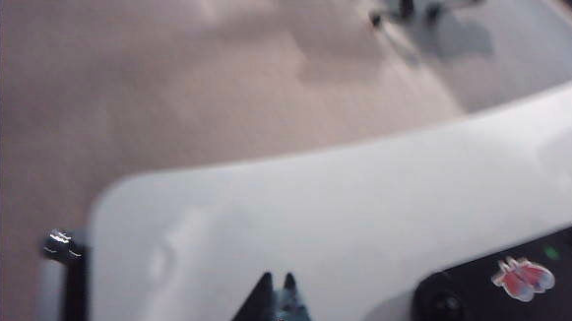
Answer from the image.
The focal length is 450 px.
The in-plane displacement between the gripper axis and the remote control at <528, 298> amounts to 18 cm right and 23 cm down.
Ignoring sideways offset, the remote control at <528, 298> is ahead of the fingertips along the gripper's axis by 19 cm.
